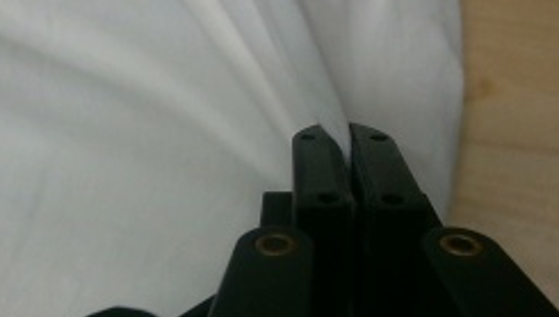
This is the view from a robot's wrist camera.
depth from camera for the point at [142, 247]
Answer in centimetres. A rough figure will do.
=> It's 10 centimetres away.
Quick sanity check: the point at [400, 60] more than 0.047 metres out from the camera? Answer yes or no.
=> Yes
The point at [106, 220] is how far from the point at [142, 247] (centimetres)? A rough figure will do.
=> Around 1 centimetre.
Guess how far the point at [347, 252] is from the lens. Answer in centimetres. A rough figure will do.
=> Roughly 8 centimetres from the viewpoint.
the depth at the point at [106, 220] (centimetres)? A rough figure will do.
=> Approximately 10 centimetres.
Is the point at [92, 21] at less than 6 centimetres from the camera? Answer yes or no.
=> No
